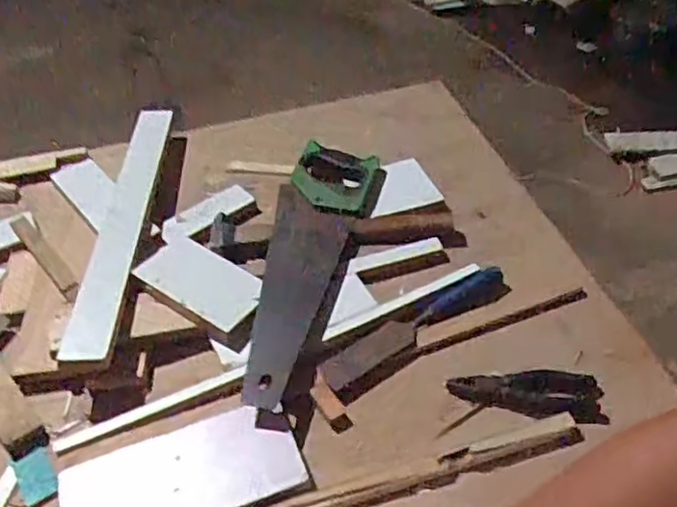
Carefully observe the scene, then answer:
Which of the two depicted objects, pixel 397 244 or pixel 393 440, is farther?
pixel 397 244

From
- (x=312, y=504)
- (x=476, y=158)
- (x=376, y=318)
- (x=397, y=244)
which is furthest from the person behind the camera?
(x=476, y=158)

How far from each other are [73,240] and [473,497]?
0.56 m

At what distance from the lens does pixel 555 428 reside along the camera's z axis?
2.104ft

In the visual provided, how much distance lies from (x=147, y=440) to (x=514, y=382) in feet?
1.21

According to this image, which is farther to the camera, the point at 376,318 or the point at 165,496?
the point at 376,318

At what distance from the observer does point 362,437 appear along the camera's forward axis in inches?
25.88

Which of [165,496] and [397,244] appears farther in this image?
[397,244]

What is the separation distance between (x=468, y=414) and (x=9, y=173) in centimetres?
71.6

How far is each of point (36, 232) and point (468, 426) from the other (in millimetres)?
588

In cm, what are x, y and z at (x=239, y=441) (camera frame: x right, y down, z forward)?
(-9.5, 18.1, 63.8)

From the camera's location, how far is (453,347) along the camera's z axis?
739mm

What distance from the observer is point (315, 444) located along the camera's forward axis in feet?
2.12

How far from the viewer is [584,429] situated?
0.64 m

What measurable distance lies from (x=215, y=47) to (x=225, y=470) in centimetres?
57.2

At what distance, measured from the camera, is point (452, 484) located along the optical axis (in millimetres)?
618

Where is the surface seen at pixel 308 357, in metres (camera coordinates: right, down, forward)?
(-0.032, 0.110, 0.704)

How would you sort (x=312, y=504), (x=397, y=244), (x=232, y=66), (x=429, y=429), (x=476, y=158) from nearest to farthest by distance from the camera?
(x=312, y=504) < (x=429, y=429) < (x=397, y=244) < (x=232, y=66) < (x=476, y=158)

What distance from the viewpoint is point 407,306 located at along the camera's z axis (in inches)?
29.92

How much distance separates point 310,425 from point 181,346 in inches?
6.70

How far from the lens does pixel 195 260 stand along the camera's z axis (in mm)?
792

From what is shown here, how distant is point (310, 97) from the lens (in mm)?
982

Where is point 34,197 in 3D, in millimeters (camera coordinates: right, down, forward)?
(-416, -77, 912)
